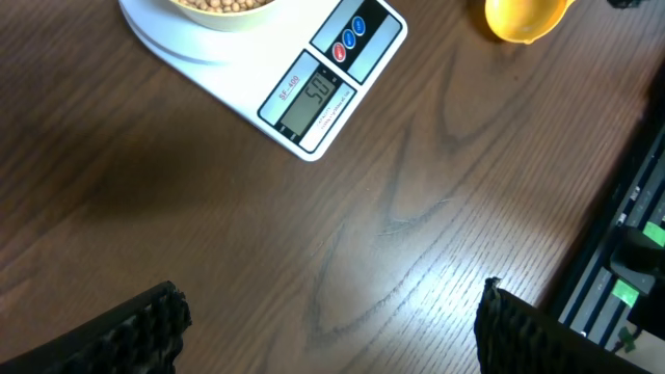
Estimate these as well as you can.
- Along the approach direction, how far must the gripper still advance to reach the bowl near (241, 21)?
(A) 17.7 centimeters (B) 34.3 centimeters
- A
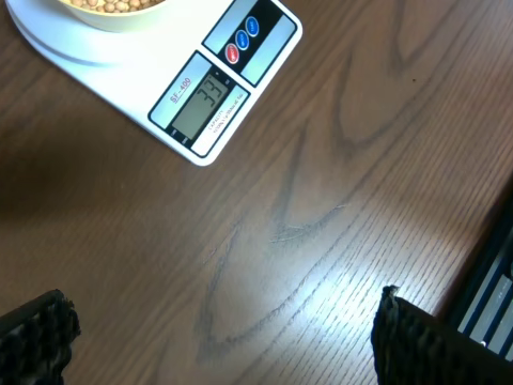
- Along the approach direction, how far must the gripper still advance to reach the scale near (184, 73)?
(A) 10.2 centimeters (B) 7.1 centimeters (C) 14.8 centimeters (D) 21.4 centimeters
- D
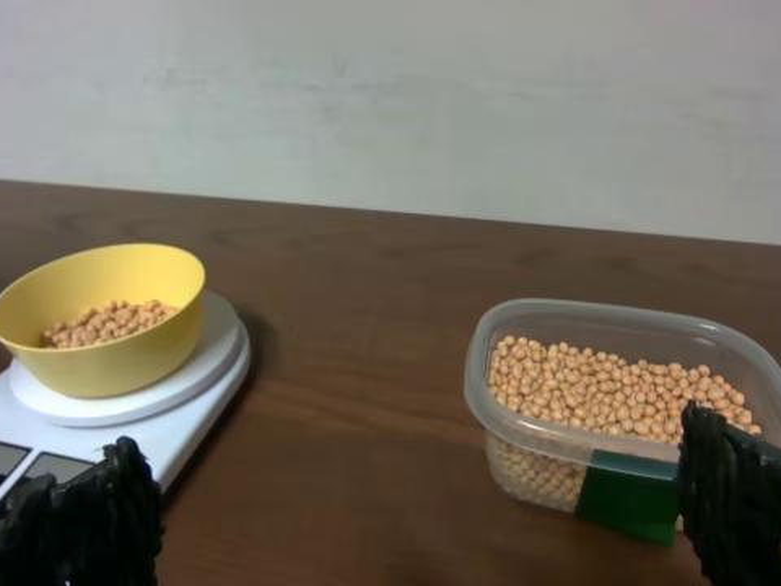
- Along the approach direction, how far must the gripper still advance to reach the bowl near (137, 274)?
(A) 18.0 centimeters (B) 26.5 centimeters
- B
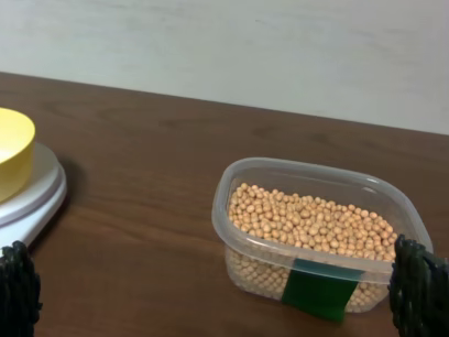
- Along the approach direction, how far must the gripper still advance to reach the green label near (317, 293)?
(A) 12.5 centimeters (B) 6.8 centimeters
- A
